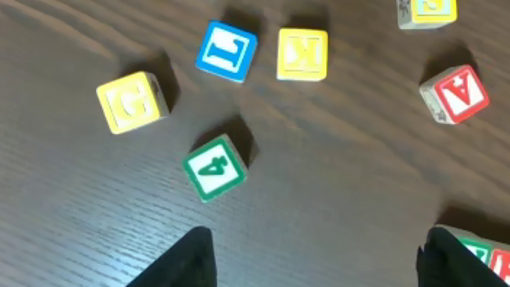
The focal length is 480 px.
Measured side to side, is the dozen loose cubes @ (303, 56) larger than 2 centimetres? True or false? True.
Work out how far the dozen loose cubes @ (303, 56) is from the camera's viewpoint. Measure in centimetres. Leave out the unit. 29.3
